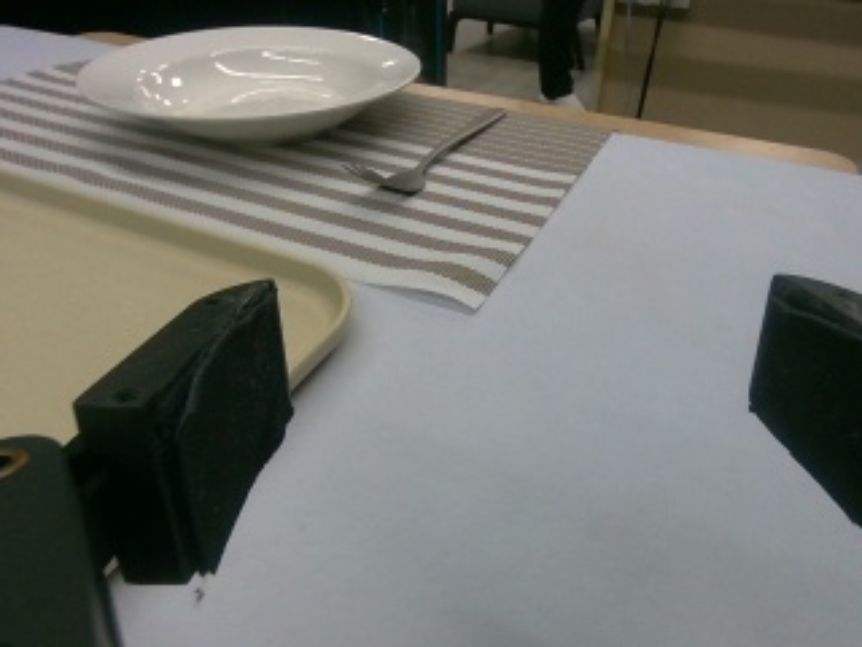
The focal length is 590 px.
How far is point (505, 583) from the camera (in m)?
0.15
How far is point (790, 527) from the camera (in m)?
0.17
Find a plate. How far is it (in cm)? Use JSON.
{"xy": [246, 68], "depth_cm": 44.4}
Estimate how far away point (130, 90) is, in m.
0.37
